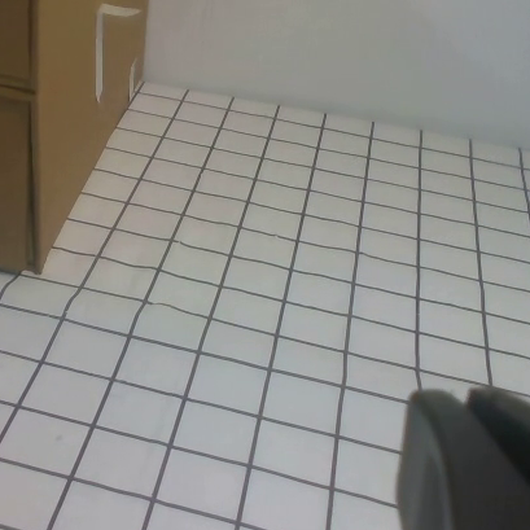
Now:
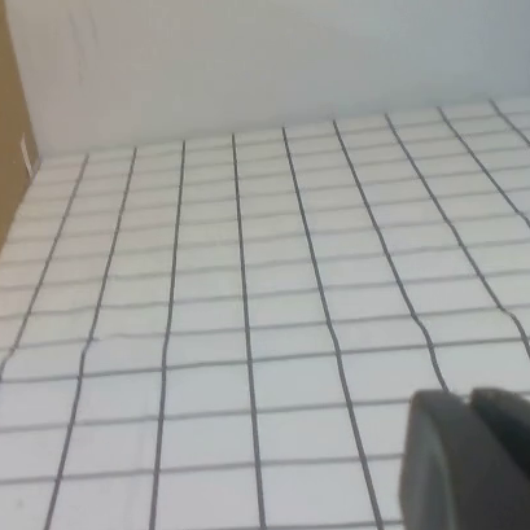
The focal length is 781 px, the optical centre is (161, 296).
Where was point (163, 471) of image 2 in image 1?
[175, 447]
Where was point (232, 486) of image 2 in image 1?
[224, 479]
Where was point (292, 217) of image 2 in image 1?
[349, 228]
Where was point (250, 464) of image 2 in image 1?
[243, 465]
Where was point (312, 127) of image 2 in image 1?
[400, 131]
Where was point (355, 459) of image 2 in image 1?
[326, 487]
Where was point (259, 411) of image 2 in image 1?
[264, 418]
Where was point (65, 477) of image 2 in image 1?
[98, 426]
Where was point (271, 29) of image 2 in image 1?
[394, 30]
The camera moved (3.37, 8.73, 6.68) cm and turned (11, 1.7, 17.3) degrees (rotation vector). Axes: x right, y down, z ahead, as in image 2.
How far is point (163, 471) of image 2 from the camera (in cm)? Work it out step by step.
In image 1: (175, 447)
Lens distortion: small
Without the rotation = (175, 447) rotated by (-11, -1.7, -17.3) degrees = (222, 600)
Shift in y = 600 - 471 = 129 px
Pixels from centre = 600 - 296 = 304 px
Depth = (focal length · move down - pixels from centre · move ahead) / shift = (781 · 8.73 - 304 · 6.68) / 129 = (6818.13 - 2030.72) / 129 = 4787.41 / 129 = 37.1 cm
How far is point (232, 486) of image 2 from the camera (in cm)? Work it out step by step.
In image 1: (224, 479)
Lens distortion: small
Without the rotation = (224, 479) rotated by (-11, -1.7, -17.3) degrees = (282, 617)
Shift in y = 617 - 486 = 131 px
Pixels from centre = 617 - 296 = 321 px
Depth = (focal length · move down - pixels from centre · move ahead) / shift = (781 · 8.73 - 321 · 6.68) / 131 = (6818.13 - 2144.28) / 131 = 4673.85 / 131 = 35.7 cm
